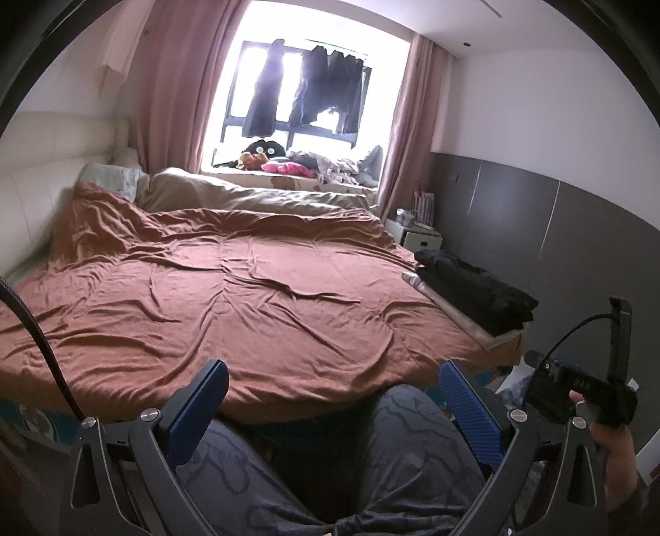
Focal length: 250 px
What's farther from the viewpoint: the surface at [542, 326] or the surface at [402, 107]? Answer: The surface at [402, 107].
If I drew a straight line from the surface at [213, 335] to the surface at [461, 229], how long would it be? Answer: 1.92 m.
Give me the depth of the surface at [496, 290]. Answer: 0.59 m.
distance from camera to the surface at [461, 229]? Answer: 1.80 m.
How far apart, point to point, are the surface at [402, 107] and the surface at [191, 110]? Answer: 1.65 m.
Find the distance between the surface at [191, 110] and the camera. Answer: 1.26 m.
